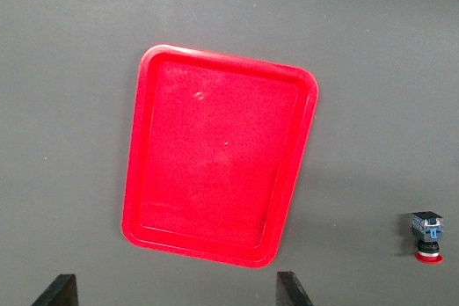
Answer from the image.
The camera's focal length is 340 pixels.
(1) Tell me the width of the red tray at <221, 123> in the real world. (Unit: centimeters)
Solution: 27.0 centimeters
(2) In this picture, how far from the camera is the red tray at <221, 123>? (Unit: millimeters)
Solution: 543 millimeters
